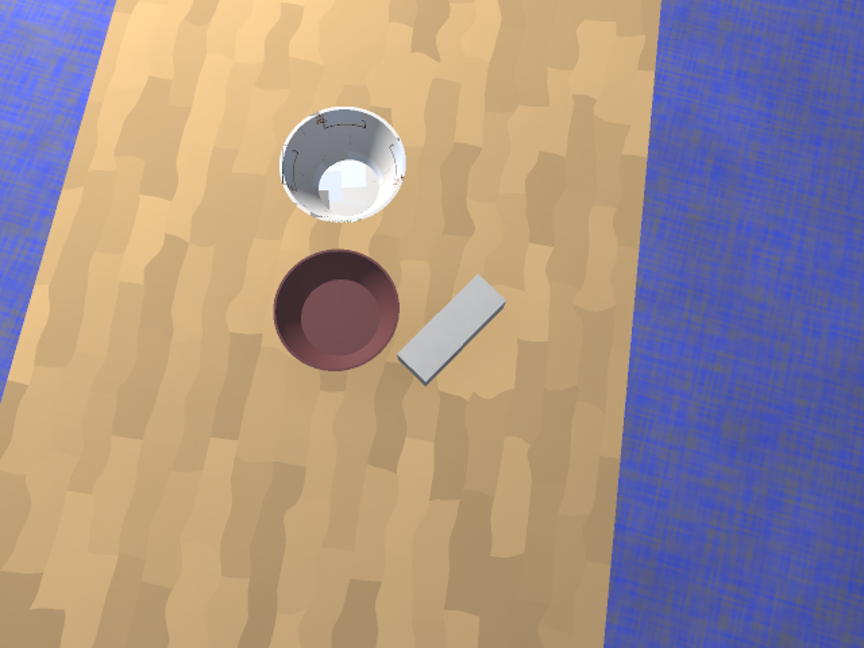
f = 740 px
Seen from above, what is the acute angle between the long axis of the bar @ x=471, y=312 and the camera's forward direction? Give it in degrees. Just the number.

43

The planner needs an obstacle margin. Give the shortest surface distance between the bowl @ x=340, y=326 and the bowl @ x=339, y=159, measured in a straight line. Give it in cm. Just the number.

1.8

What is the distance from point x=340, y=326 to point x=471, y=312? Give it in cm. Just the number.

9.2

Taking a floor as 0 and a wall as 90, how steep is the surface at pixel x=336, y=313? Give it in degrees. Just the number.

0

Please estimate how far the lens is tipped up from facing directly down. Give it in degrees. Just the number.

14

